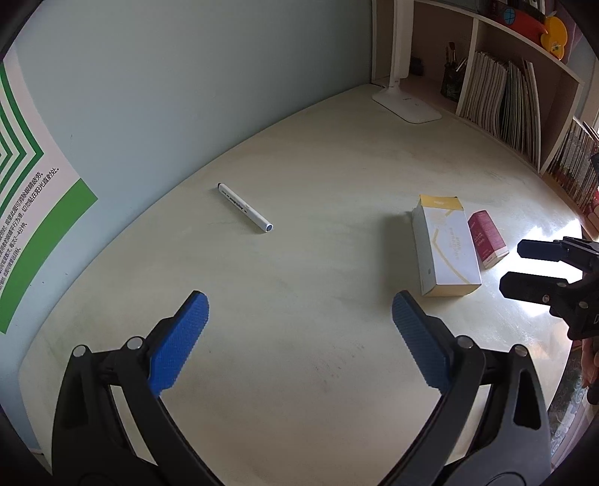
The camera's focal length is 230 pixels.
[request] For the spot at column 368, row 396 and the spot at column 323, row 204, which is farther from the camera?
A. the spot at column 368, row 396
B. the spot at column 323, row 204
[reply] B.
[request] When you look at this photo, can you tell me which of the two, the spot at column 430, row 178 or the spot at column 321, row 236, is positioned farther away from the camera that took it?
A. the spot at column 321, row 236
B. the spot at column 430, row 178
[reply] B.
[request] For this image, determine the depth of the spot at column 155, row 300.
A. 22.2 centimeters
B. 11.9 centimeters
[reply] A.
